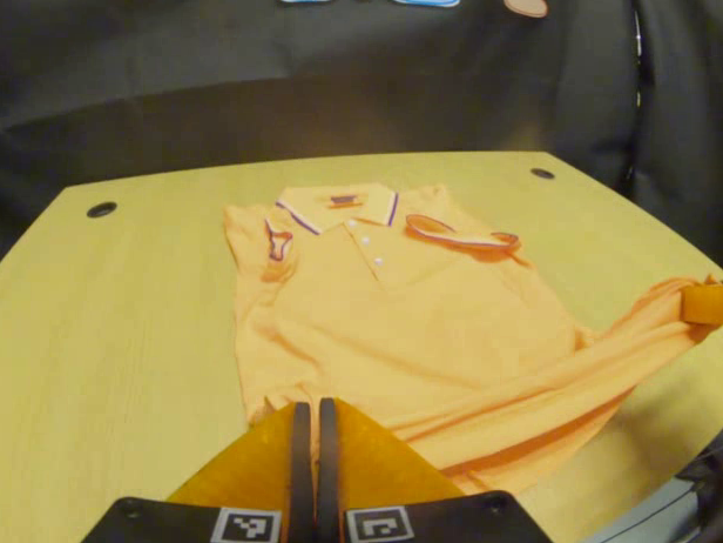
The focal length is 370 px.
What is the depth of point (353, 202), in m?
0.549
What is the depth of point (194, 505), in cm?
6.3
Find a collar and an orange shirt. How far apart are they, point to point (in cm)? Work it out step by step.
Collar: at (330, 203), depth ≈ 54.8 cm
Orange shirt: at (403, 319), depth ≈ 34.3 cm
Offset across the image ≈ 15.9 cm
Depth offset = 54.8 − 34.3 = 20.5 cm
Total distance = √(offset across the image² + depth offset²) = √(15.9² + 20.5²) = 25.9 cm
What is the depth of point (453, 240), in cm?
42.7
